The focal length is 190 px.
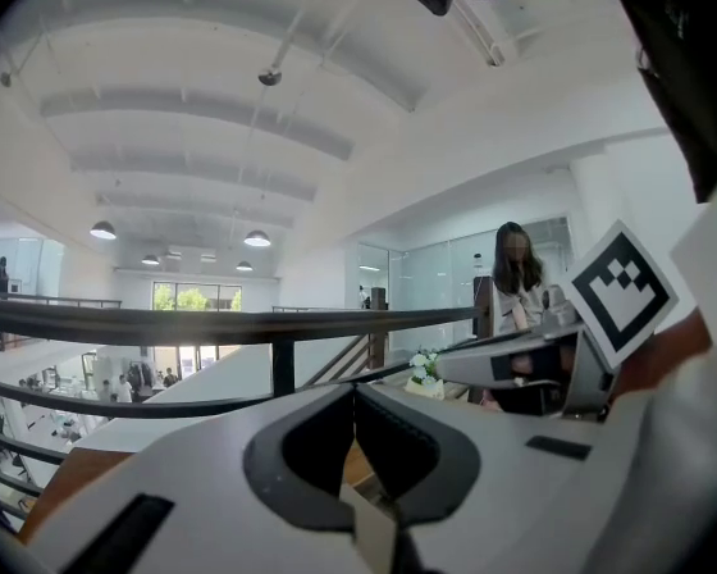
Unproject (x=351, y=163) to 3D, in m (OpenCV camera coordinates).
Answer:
(-0.106, -2.216, 3.130)

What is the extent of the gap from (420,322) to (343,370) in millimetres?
1671

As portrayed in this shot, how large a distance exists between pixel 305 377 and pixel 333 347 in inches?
18.48

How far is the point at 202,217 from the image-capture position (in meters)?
4.213

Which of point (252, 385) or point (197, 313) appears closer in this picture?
point (197, 313)

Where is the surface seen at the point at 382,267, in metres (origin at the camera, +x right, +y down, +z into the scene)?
(0.561, -0.470, 4.534)

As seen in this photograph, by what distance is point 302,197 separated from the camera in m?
4.186

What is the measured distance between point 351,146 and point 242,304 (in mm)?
5561

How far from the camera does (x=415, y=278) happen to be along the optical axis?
4.439 m

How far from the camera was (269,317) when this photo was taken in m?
0.449

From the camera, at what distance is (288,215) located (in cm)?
515.1

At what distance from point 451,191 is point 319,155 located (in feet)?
8.407

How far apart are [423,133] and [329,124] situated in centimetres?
149.6

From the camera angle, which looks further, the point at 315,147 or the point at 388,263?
the point at 388,263

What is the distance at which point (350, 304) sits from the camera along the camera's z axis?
369.2 cm

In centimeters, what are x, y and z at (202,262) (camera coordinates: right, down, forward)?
(-477.9, -79.6, 492.9)

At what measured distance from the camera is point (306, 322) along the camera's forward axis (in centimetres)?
50.4

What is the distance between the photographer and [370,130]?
8.595 feet

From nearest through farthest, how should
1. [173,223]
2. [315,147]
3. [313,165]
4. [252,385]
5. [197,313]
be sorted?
[197,313]
[252,385]
[315,147]
[313,165]
[173,223]

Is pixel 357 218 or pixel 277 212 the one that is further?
pixel 277 212

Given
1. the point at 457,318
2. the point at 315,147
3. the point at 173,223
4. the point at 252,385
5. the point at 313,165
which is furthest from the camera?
the point at 173,223

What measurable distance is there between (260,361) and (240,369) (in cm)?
20.6

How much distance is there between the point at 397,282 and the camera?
181.47 inches
